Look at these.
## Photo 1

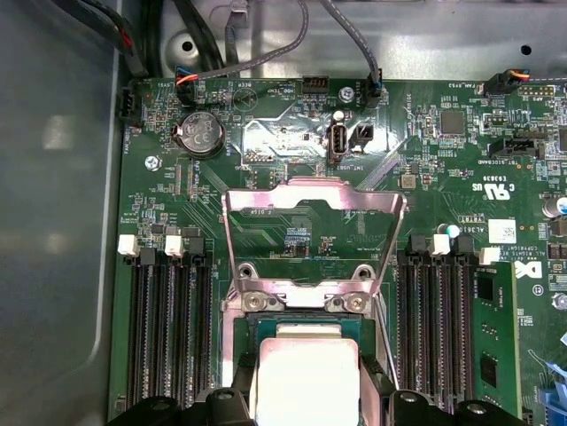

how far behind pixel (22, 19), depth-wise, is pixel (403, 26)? 8 cm
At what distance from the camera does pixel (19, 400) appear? 11 cm
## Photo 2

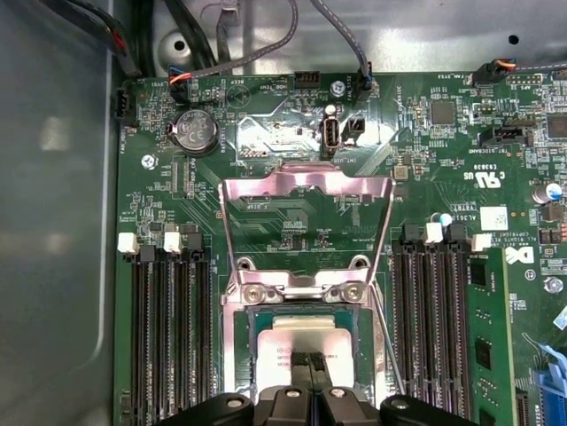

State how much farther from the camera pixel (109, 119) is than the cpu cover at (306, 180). 5 cm
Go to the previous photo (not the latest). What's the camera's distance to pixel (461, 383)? 16 cm
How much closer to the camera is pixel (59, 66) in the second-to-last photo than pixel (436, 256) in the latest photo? 3 cm
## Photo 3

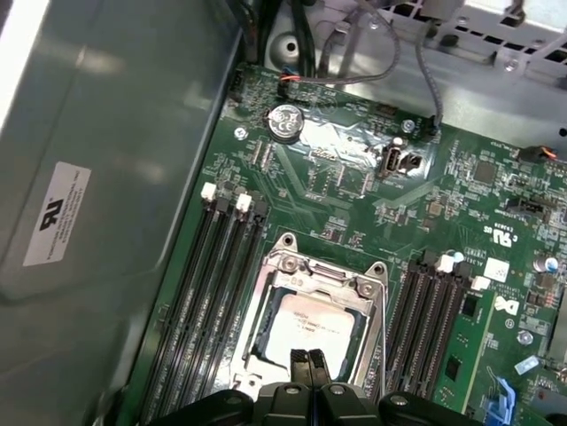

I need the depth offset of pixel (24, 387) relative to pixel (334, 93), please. -10 cm
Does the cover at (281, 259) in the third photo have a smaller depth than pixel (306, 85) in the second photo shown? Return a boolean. false
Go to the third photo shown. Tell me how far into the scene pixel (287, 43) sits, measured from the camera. 23 cm
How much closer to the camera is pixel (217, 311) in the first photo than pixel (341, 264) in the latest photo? 4 cm
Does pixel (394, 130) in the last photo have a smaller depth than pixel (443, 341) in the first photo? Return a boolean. false
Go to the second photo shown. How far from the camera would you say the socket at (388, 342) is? 16 cm
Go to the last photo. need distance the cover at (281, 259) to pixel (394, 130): 10 cm
